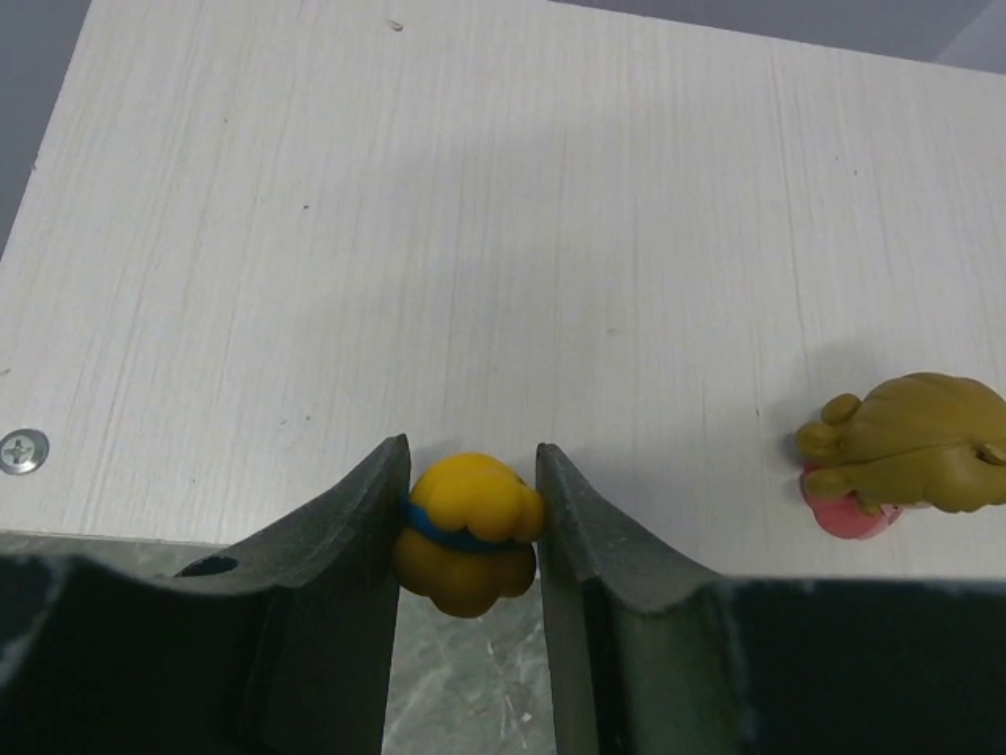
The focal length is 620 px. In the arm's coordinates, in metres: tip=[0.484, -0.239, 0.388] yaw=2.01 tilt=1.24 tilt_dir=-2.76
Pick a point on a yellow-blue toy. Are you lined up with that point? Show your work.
Yellow-blue toy: at (462, 554)
Going straight down, the gripper lands at: (476, 454)
Error right in the picture ≈ -0.004 m
Error up in the picture ≈ -0.026 m
Picture right, in the arm's axes = (cos(yaw), sin(yaw)) = (cos(2.01), sin(2.01)) = (-0.425, 0.905)
Picture up, in the arm's axes = (-sin(yaw), cos(yaw)) = (-0.905, -0.425)
Move = error right * picture right + error up * picture up = -0.004 * (-0.425, 0.905) + (-0.026) * (-0.905, -0.425) = (0.025, 0.007) m
Goal = tip + move = (0.484, -0.239) + (0.025, 0.007) = (0.509, -0.232) m
Length of the move = sqrt(0.025^2 + 0.007^2) = 0.026 m
Lined up (within 0.02 m)? 0.026 >= 0.02, so no
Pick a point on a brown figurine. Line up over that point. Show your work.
Brown figurine: at (923, 441)
Going straight down, the gripper lands at: (476, 454)
Error right in the picture ≈ 0.100 m
Error up in the picture ≈ 0.001 m
Picture right, in the arm's axes = (cos(yaw), sin(yaw)) = (cos(2.01), sin(2.01)) = (-0.425, 0.905)
Picture up, in the arm's axes = (-sin(yaw), cos(yaw)) = (-0.905, -0.425)
Move = error right * picture right + error up * picture up = 0.100 * (-0.425, 0.905) + 0.001 * (-0.905, -0.425) = (-0.043, 0.090) m
Goal = tip + move = (0.484, -0.239) + (-0.043, 0.090) = (0.441, -0.149) m
Length of the move = sqrt((-0.043)^2 + 0.090^2) = 0.100 m
Lined up before moving (within 0.02 m)? 0.100 >= 0.02, so no
